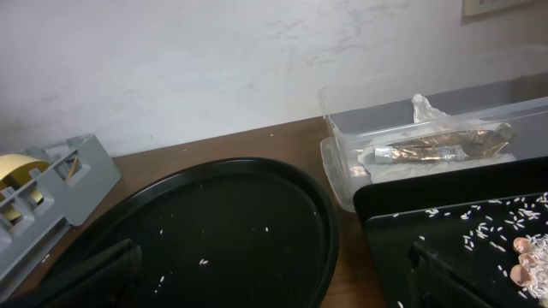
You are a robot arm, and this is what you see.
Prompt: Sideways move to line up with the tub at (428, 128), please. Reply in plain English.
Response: Estimate: 16 cm right.

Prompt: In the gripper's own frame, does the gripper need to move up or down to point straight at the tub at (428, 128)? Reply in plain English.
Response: You'd move down.

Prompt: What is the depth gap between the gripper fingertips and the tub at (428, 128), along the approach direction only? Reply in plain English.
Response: Around 19 cm to go.

